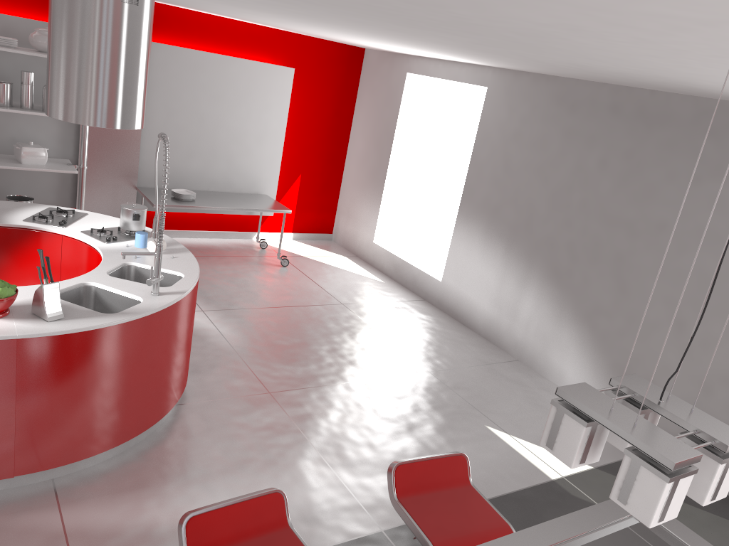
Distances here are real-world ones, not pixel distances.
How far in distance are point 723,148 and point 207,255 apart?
5.22m

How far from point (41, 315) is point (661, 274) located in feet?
13.9

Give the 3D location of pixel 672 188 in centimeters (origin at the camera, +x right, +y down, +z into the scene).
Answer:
(232, -64, 475)

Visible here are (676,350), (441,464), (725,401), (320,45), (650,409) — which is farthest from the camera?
(320,45)

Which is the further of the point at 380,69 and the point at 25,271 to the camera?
the point at 380,69

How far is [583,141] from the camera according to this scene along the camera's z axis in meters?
5.40

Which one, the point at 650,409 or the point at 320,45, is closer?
the point at 650,409

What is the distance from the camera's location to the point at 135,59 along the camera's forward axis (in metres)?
4.20

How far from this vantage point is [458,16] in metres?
2.54

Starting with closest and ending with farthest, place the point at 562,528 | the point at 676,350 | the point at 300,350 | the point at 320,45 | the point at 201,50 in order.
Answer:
the point at 562,528 → the point at 676,350 → the point at 300,350 → the point at 201,50 → the point at 320,45

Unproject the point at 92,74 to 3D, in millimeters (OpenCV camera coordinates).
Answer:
(-1748, -1281, 4063)

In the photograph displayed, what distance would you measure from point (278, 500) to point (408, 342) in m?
3.76

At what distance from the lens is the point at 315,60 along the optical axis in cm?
784

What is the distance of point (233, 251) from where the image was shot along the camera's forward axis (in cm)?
760

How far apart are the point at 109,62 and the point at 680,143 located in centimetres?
406

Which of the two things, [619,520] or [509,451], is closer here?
[619,520]

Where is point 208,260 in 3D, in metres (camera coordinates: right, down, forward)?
(-1.76, -0.14, 7.11)

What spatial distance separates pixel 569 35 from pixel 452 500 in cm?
191

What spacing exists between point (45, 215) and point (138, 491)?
7.80ft

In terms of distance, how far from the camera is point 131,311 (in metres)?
3.40

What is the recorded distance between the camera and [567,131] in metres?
5.53

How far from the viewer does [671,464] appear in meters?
1.22

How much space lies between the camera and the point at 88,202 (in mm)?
6662
